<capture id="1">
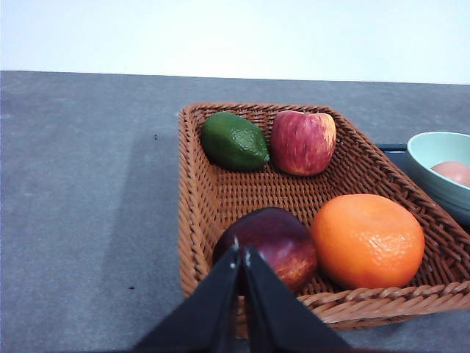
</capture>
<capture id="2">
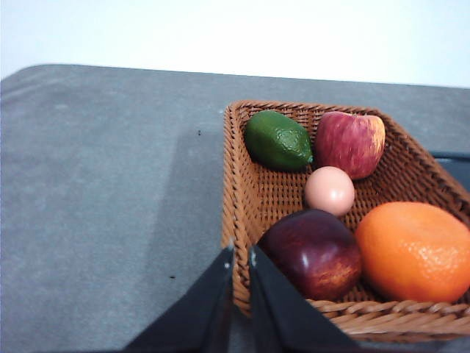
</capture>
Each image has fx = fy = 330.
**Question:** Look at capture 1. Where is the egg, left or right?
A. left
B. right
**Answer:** B

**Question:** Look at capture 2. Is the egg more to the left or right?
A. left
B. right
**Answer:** B

